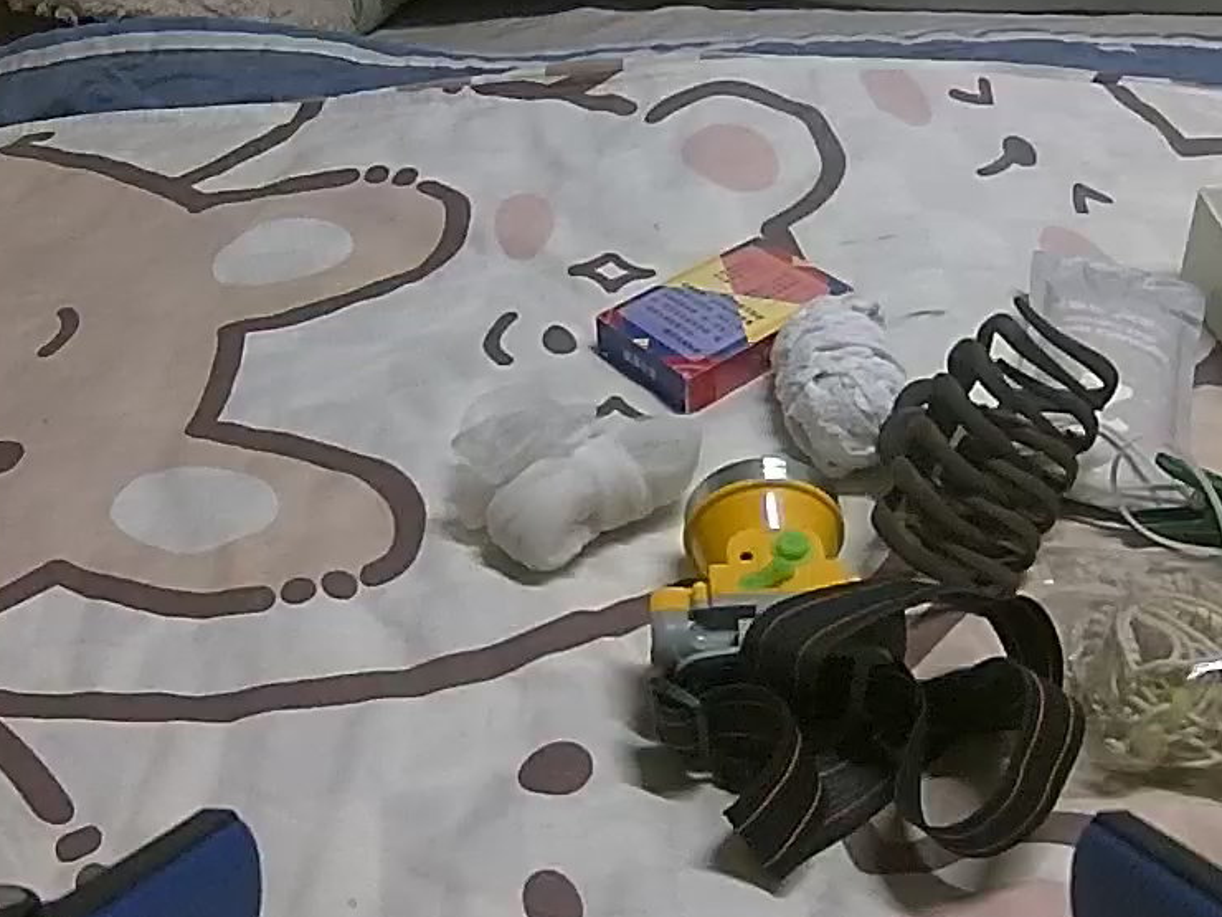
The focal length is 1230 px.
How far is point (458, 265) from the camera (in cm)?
54.2
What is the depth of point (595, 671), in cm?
37.6
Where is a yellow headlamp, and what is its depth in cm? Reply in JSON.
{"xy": [763, 546], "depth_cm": 36.1}
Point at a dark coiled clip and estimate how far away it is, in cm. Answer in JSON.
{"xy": [991, 438], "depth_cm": 38.4}
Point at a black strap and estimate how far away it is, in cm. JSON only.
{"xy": [876, 727], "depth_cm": 33.1}
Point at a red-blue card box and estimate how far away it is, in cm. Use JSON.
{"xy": [719, 323], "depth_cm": 49.1}
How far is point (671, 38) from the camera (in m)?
0.743
